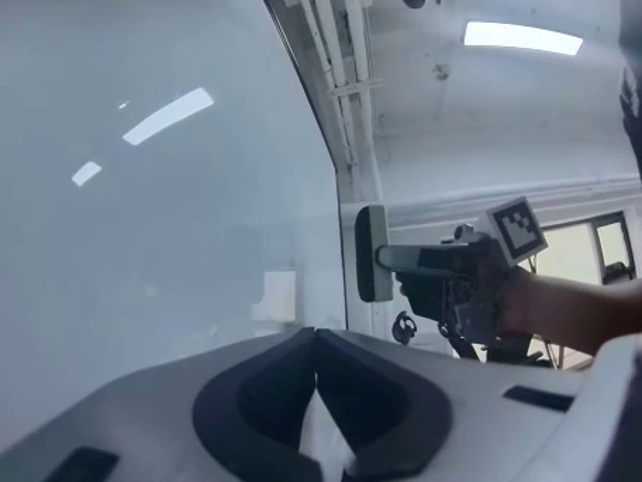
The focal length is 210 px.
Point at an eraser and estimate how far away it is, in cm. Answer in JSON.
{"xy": [370, 255], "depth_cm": 22.8}
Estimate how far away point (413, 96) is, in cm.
216.2
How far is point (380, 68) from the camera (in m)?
1.848
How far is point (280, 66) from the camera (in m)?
0.284
